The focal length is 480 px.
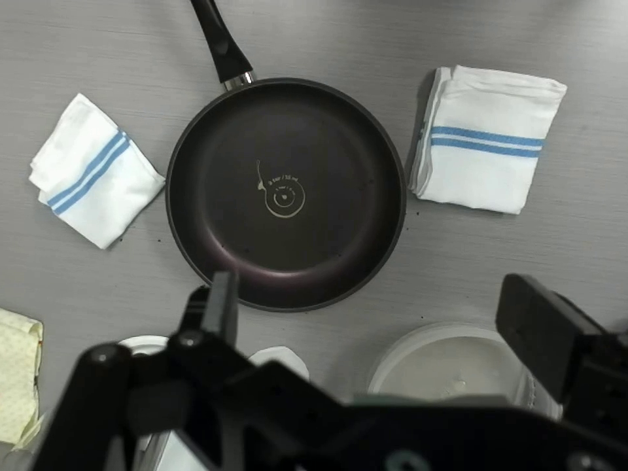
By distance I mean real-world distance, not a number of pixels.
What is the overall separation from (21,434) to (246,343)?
0.44 m

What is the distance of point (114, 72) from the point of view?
0.63 metres

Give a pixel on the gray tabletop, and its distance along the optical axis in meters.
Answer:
(53, 46), 0.623 meters

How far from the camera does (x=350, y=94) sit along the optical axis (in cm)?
63.6

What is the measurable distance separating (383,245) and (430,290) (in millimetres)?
128

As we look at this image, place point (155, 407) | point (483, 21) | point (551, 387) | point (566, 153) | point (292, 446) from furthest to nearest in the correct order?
point (566, 153) > point (483, 21) > point (551, 387) > point (155, 407) > point (292, 446)

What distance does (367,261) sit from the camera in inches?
25.68

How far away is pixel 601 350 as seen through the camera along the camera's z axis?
0.398 ft

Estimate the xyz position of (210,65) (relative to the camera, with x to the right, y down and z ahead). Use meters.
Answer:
(-0.136, -0.225, 0.625)

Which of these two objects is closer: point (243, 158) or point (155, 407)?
point (155, 407)

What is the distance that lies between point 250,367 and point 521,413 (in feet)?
0.18

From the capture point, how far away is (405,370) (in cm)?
72.0

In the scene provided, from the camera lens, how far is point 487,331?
69.3 centimetres

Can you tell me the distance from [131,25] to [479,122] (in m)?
0.47

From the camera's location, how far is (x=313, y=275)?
68.8 cm

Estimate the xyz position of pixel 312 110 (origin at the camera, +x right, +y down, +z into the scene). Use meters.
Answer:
(-0.003, -0.163, 0.625)

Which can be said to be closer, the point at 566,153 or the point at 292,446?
the point at 292,446

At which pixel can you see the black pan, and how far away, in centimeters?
(286,196), 66.5 centimeters

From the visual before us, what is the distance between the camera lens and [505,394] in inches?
28.72
